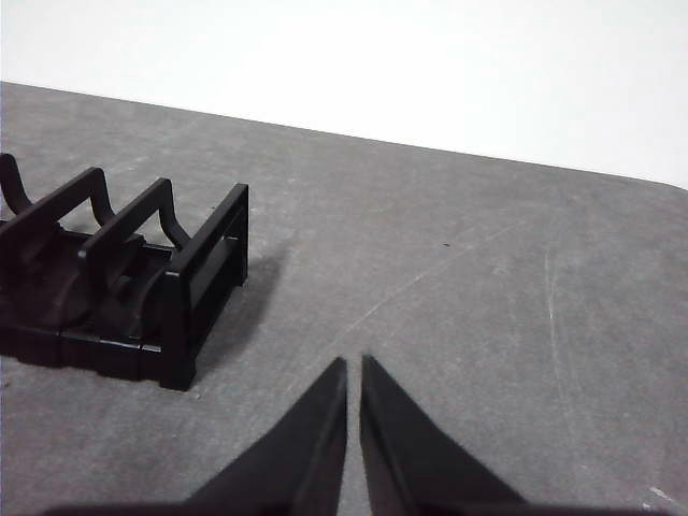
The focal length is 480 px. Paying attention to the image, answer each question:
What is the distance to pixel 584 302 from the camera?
40.5cm

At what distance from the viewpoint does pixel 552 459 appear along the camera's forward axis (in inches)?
10.42

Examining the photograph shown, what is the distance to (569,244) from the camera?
0.496 meters

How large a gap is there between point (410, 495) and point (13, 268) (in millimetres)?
267

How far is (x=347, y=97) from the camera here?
2.274 ft

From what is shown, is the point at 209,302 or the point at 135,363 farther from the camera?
the point at 209,302

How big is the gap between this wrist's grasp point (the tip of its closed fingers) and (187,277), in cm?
15.1

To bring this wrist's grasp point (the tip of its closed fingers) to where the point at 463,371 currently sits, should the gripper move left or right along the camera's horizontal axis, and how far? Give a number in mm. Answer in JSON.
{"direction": "right", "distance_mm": 71}

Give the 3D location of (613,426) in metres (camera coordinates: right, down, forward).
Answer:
(0.156, 0.102, 0.291)

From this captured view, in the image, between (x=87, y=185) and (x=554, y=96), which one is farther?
(x=554, y=96)

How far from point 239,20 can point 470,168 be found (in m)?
0.371

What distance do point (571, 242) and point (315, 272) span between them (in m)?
0.279

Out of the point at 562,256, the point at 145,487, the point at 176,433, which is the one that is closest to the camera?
the point at 145,487

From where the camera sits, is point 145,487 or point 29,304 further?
point 29,304

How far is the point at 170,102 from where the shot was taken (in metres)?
0.721

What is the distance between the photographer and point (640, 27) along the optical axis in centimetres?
61.5

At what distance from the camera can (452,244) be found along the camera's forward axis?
465 millimetres

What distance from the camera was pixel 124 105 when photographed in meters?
0.699

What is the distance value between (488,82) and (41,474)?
0.647 metres

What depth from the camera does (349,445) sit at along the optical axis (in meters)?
0.257

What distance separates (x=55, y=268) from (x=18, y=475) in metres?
0.162

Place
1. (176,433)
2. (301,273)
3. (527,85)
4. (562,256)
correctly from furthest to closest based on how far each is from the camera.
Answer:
(527,85)
(562,256)
(301,273)
(176,433)

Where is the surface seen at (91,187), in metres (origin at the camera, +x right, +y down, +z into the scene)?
(-0.173, -0.046, 0.323)

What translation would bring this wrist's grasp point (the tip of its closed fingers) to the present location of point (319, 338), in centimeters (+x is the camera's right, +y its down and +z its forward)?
(-2.3, 2.5, 20.2)

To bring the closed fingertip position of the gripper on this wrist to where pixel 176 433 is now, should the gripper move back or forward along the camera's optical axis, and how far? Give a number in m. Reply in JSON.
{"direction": "forward", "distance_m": 0.126}

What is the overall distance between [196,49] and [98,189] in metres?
0.430

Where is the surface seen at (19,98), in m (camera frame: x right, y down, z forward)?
(-0.461, -0.219, 0.671)
